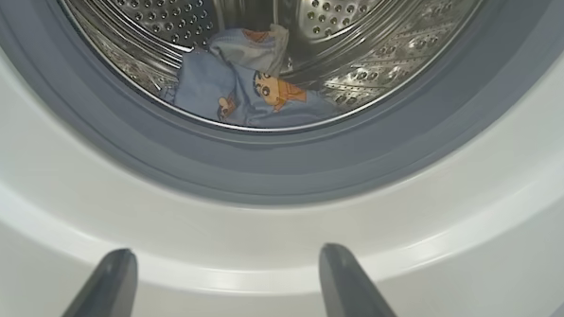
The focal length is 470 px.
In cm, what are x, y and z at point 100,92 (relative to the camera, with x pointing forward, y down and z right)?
(27.1, -4.0, -10.9)

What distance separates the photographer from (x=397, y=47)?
585mm

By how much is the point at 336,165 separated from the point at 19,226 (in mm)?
211

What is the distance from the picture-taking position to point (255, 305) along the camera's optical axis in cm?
36.0

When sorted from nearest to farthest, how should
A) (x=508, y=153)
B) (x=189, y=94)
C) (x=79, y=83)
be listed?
1. (x=79, y=83)
2. (x=508, y=153)
3. (x=189, y=94)

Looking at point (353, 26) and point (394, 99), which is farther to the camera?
point (353, 26)

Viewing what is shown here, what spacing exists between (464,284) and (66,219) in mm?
307

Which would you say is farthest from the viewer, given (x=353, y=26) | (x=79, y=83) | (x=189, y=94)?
(x=353, y=26)

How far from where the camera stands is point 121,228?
31.7 centimetres

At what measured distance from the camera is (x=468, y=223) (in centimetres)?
34.7

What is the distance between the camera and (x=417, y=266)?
1.165 feet

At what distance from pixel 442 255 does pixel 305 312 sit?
0.116 metres

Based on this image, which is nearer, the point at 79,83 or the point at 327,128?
the point at 79,83

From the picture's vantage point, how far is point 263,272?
1.170 ft

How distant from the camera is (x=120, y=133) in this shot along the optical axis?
0.897 feet

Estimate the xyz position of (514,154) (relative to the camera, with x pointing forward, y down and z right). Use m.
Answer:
(0.322, -0.002, 0.154)

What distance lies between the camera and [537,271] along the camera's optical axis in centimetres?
37.9

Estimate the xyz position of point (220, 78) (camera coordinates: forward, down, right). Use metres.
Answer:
(0.447, -0.077, -0.059)

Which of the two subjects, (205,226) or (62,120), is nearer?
(62,120)

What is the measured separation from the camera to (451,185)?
33.4 centimetres

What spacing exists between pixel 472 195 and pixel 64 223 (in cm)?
28.6

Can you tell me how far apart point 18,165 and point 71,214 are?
5.0 centimetres
